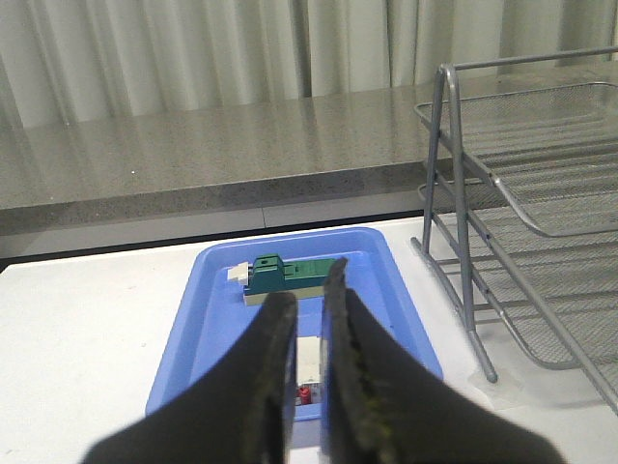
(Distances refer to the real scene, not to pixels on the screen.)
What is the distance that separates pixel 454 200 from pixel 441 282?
112 millimetres

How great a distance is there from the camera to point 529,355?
398mm

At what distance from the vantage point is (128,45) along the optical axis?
3.709 feet

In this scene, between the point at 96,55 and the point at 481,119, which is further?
the point at 96,55

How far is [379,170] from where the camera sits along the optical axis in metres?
0.716

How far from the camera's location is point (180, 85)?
1166 mm

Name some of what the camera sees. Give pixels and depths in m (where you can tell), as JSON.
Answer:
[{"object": "module", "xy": [309, 353]}, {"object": "block", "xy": [285, 275], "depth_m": 0.573}, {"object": "blue tray", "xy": [208, 309], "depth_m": 0.578}, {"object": "rack", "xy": [541, 231], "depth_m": 0.359}]

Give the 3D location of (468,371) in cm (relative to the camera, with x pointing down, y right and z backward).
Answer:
(15.0, 15.0, -45.4)

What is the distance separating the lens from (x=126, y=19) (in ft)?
3.641

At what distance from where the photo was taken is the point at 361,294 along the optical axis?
57.7cm

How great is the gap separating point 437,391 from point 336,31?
45.56 inches

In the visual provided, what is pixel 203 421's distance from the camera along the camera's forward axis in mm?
60

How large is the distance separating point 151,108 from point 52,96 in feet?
0.833

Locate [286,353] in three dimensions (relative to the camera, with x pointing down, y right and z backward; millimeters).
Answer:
(24, -4, -83)

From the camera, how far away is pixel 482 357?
0.453 metres

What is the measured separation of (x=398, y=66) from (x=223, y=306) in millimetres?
815

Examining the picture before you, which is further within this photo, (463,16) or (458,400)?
(463,16)

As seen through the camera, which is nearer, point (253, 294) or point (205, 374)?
point (205, 374)
